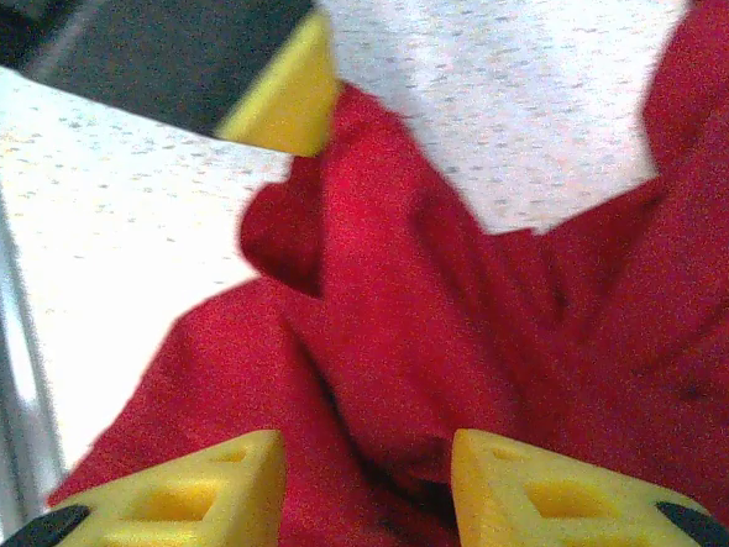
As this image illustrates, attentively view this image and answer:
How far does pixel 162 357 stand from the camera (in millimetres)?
179

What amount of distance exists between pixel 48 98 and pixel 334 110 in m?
0.17

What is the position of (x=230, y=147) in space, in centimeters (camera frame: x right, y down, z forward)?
(-6.1, -5.7, 21.9)

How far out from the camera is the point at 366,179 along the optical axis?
12.6cm

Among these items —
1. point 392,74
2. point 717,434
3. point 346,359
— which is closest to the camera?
point 346,359

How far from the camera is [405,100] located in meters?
0.23

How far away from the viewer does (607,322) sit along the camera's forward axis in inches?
6.82

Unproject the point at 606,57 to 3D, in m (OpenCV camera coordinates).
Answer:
(0.127, -0.114, 0.253)

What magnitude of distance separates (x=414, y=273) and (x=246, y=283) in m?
0.09

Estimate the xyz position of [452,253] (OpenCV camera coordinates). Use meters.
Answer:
(0.024, -0.005, 0.134)

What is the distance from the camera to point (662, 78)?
244mm

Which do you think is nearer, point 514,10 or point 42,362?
point 42,362

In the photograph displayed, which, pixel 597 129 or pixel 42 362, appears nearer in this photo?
pixel 42 362

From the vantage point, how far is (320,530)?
15.3 cm

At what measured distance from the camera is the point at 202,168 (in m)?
0.21

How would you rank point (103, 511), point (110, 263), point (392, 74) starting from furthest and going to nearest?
point (392, 74), point (110, 263), point (103, 511)

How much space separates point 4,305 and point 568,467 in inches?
8.33

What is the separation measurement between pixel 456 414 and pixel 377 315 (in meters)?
0.04

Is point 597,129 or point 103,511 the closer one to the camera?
point 103,511

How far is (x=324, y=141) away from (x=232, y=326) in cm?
8.7

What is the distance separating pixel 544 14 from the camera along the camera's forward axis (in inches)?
10.15

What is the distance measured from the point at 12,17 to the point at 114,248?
125 millimetres

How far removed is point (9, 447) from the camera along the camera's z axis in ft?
0.58
